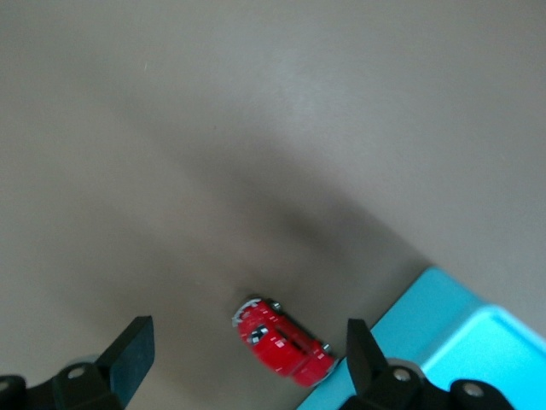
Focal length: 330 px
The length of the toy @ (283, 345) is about 108 mm.
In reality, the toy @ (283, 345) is 51 mm wide.
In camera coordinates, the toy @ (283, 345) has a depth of 311 mm.
